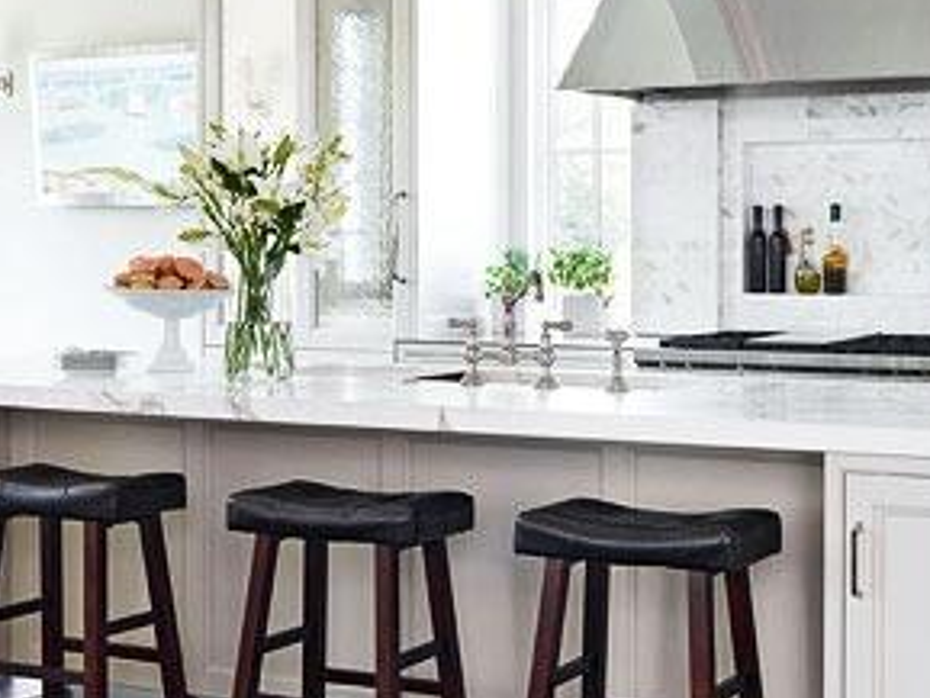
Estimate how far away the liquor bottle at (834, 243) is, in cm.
653.5
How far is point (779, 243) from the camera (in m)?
6.621
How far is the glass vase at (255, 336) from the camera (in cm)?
446.5
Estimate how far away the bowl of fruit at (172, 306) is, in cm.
458.6
